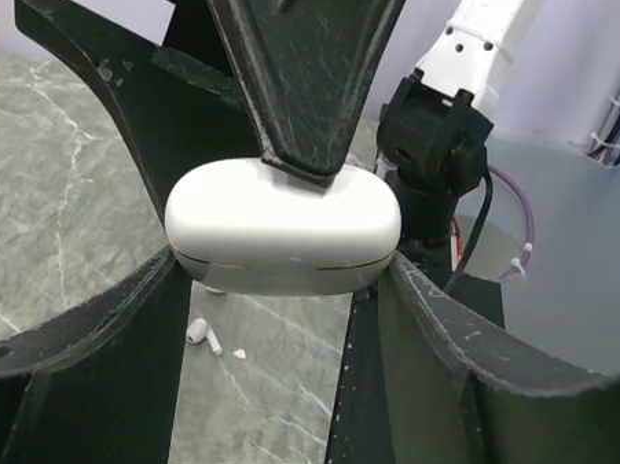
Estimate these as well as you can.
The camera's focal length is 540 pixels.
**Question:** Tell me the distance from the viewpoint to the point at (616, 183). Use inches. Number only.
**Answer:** 25.8

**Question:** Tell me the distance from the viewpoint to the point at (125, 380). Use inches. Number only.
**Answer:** 3.7

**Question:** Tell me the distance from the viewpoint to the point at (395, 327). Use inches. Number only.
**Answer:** 4.9

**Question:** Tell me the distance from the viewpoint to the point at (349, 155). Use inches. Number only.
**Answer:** 25.1

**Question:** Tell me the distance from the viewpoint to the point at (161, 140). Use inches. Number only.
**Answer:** 6.9

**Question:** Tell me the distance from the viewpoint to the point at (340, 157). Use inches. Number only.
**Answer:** 4.1

